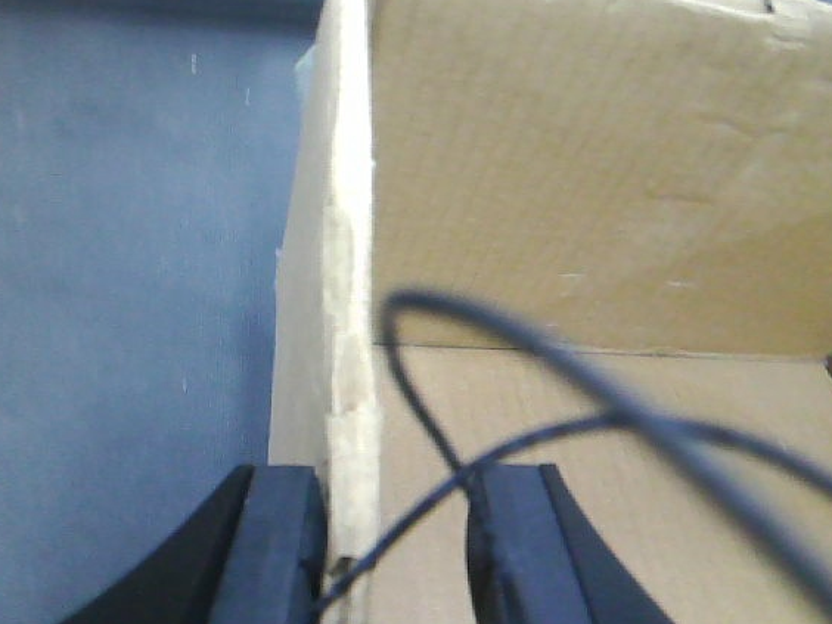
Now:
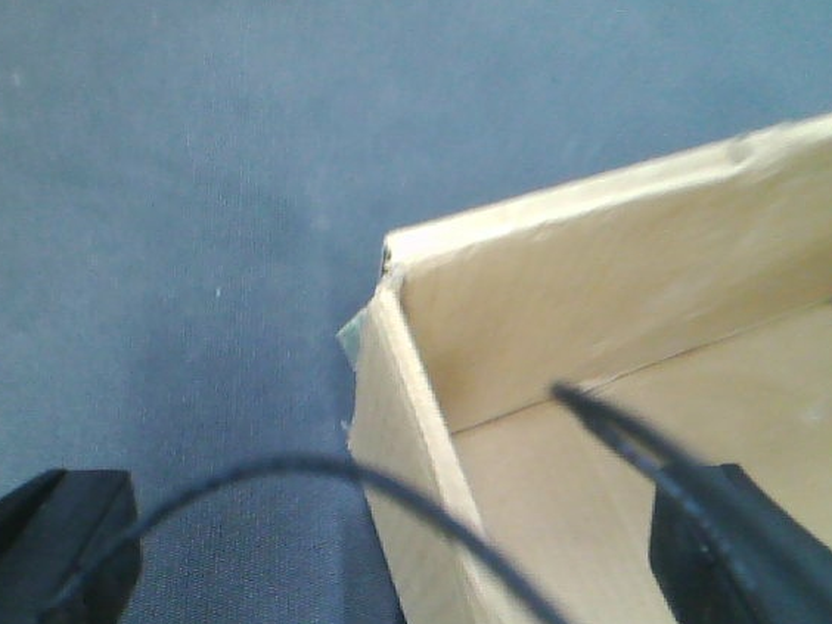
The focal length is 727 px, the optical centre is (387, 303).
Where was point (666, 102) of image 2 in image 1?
hidden
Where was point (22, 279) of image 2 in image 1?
[14, 371]
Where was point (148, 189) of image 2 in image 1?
[127, 300]
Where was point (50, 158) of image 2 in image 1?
[44, 273]
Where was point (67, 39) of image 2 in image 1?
[62, 178]
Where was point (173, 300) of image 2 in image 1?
[144, 391]
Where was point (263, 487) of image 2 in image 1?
hidden
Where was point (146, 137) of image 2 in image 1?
[127, 259]
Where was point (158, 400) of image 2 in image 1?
[128, 474]
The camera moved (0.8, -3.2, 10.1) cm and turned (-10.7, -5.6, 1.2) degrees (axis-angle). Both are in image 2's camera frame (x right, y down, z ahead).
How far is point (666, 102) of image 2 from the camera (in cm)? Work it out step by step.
Same point in image 1: hidden, so can't triangulate
Depth ≈ 55.1 cm
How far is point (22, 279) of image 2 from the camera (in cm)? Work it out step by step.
Same point in image 1: (14, 371)
Lens distortion: small
Corrected for the turn = (14, 371) rotated by (10.7, 5.6, -1.2) degrees = (100, 241)
Parallax in x = 100 - 22 = 78 px
Pixels from centre = 100 - 387 = -287 px
Depth = (focal length × move right - pixels from centre × move ahead) / parallax = (727 × 0.8 - (-287) × 10.1) / 78 = (581.6 - (-2898.7)) / 78 = 3480.3 / 78 = 44.6 cm
